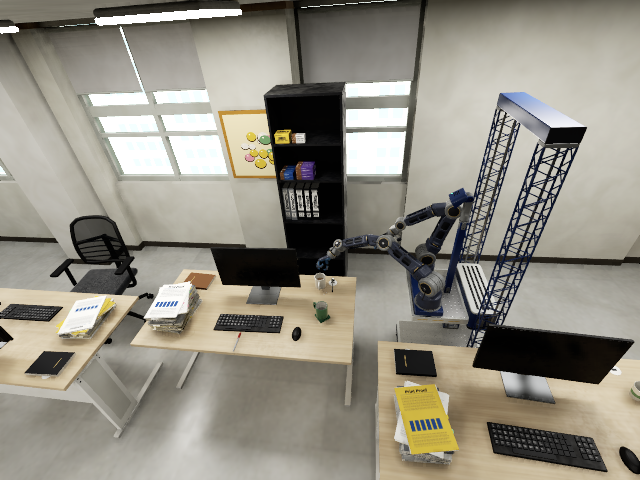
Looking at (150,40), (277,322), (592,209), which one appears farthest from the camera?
(592,209)

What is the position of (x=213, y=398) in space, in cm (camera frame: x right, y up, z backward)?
(-81.7, -121.6, -241.7)

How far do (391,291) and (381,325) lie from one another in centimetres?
45.1

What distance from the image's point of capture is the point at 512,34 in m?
2.288

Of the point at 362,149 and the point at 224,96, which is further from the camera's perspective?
the point at 362,149

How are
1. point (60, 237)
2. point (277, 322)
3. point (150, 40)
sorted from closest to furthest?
point (277, 322) → point (150, 40) → point (60, 237)

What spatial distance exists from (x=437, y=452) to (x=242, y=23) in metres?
2.869

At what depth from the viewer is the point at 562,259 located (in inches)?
131.71

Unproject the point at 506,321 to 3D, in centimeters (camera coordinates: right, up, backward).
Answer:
(167.1, -73.0, -282.2)

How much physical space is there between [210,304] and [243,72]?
181.1cm

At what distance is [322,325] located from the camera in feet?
6.630

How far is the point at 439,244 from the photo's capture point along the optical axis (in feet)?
6.400

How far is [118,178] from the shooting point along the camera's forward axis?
11.908 ft

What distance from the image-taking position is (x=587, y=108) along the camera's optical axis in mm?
2500

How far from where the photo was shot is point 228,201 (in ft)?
11.623

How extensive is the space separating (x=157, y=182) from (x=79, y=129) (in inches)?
32.87

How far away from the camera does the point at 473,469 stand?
53.29 inches

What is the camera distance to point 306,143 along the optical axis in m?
2.369

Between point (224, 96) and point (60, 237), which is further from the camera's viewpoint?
point (60, 237)

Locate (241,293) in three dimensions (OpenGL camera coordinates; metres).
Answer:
(-0.573, -0.390, -2.299)

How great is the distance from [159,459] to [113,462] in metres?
0.309

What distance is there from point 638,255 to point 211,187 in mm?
4555

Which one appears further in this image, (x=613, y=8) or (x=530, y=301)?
(x=530, y=301)
